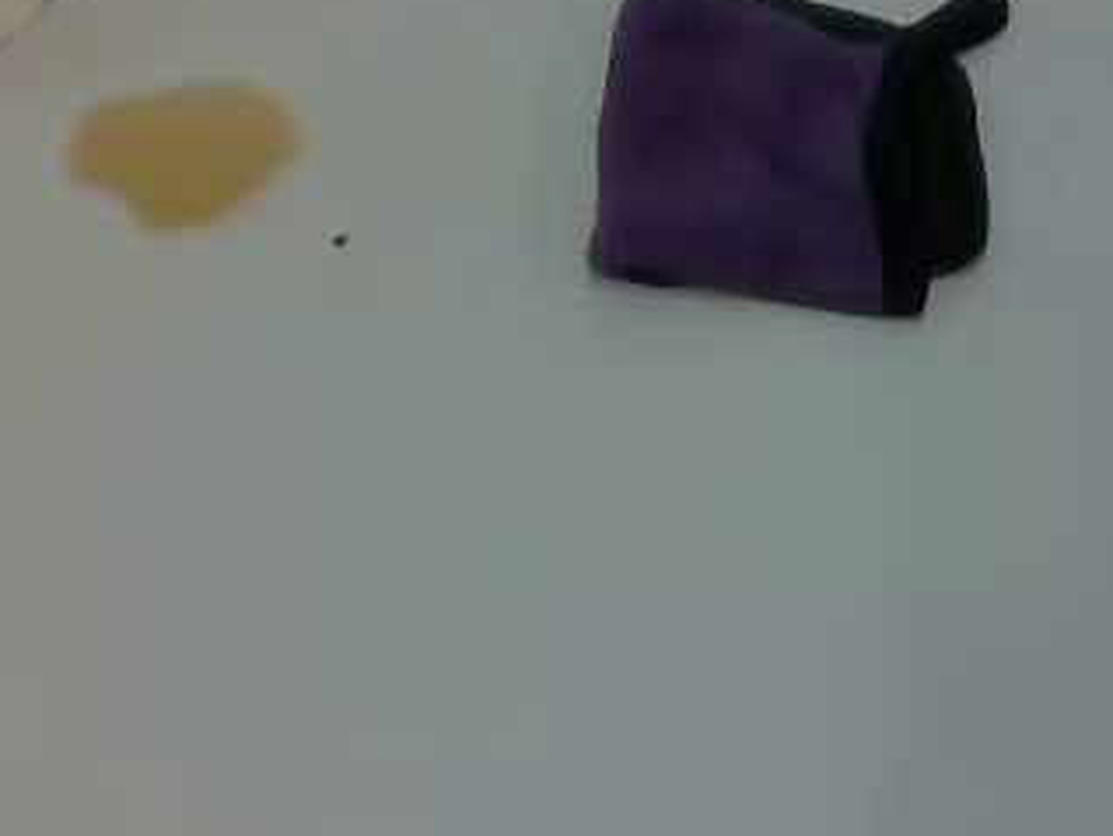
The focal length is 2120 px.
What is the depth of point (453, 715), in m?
0.521
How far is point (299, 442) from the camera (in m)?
0.563
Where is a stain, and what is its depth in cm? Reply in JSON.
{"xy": [190, 148], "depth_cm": 61.6}
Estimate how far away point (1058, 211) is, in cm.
61.1
